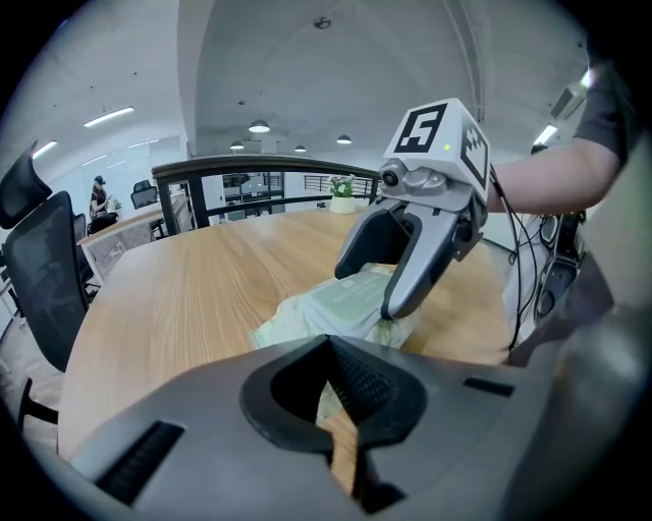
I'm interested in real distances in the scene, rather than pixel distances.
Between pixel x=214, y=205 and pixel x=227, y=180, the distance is 3.5 ft.
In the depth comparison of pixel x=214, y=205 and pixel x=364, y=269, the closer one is pixel x=364, y=269.
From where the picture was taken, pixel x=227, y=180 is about 16.2 ft away.
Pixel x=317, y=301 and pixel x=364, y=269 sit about 0.3 ft from each other.
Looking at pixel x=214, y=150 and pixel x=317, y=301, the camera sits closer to pixel x=317, y=301.
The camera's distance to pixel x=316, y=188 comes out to 22.6 ft.
